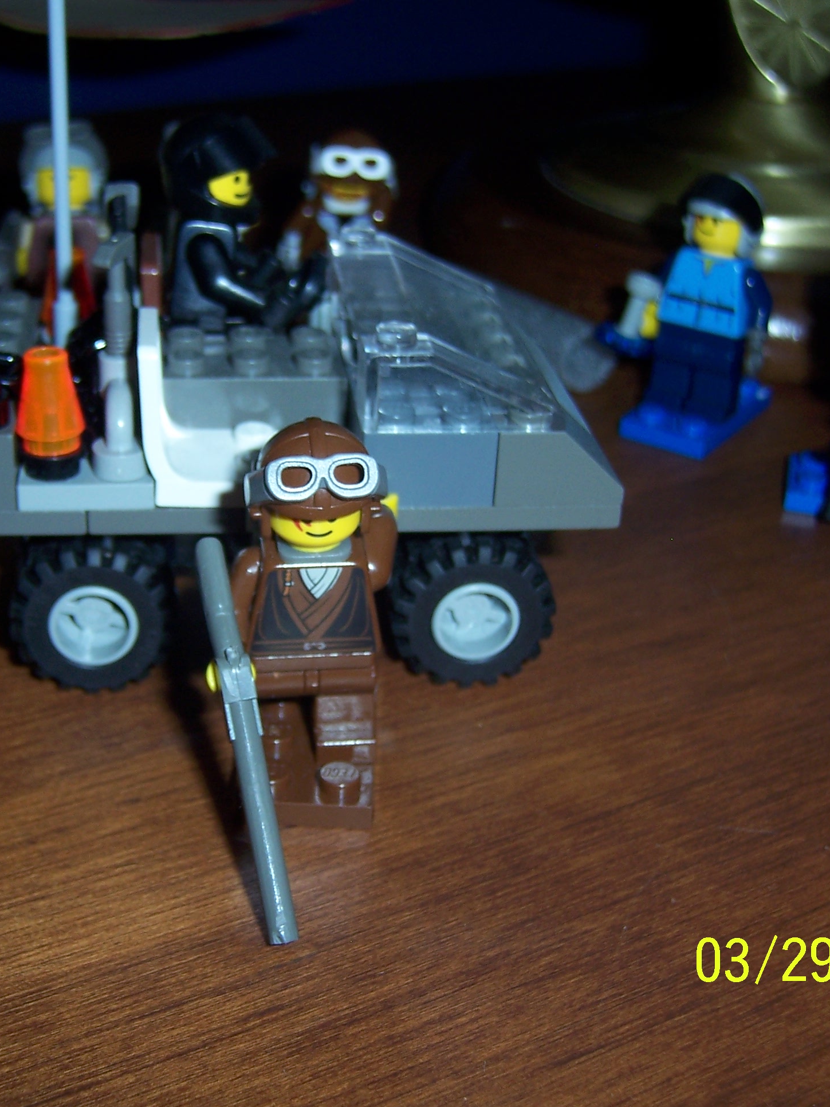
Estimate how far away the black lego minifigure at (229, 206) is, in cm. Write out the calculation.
Edge pixels: (221, 114), (221, 327)
Real span ≈ 2.9 cm
Apparent span = 327 - 114 = 213 px
Focal length ≈ 1530 px
Distance = focal length · real span / apparent span = 1530 · 2.9 / 213 = 20.8 cm
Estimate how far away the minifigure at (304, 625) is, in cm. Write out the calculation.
Edge pixels: (324, 421), (289, 824)
Real span ≈ 4.6 cm
Apparent span = √((324 - 289)² + (824 - 421)²) = 405 px
Distance = focal length · real span / apparent span = 1530 · 4.6 / 405 = 17.4 cm
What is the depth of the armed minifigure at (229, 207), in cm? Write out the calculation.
Edge pixels: (217, 114), (217, 328)
Real span ≈ 2.9 cm
Apparent span = 328 - 114 = 214 px
Distance = focal length · real span / apparent span = 1530 · 2.9 / 214 = 20.7 cm
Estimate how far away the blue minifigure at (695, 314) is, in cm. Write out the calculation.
Edge pixels: (704, 174), (704, 457)
Real span ≈ 5.0 cm
Apparent span = 457 - 174 = 283 px
Distance = focal length · real span / apparent span = 1530 · 5.0 / 283 = 27.0 cm
